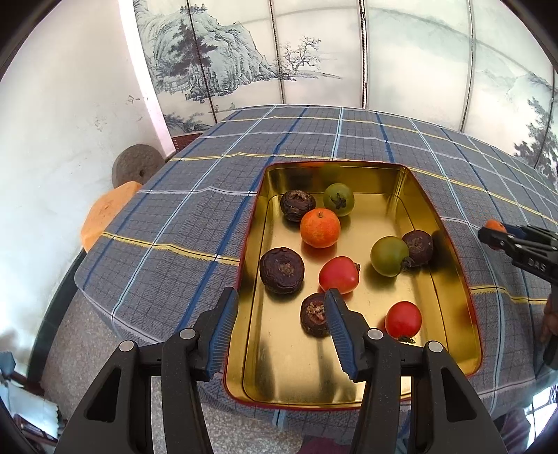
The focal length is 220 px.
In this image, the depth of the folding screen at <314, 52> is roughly 28 inches.
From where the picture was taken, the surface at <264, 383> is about 5 inches away.
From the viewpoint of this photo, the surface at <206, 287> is 8 inches away.
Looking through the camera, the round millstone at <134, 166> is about 47 inches away.
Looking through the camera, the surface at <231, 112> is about 47 inches away.
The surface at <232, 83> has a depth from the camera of 40 inches.
